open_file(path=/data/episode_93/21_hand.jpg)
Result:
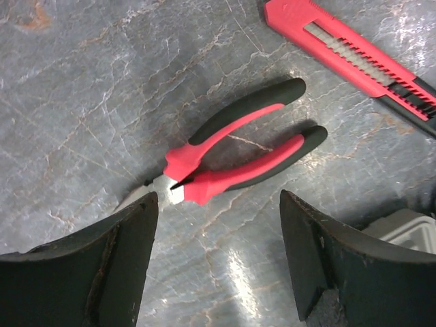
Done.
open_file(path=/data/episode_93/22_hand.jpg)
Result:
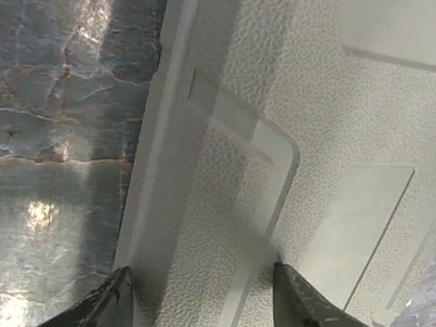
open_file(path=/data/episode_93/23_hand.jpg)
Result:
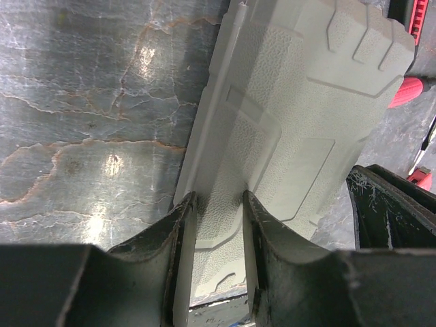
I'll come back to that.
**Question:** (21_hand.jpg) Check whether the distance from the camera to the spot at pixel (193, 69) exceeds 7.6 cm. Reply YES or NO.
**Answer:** YES.

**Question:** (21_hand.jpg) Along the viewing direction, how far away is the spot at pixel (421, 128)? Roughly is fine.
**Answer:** 18 cm.

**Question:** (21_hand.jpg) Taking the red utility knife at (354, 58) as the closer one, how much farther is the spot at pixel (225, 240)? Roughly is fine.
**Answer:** 6 cm.

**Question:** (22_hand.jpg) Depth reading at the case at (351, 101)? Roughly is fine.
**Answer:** 13 cm.

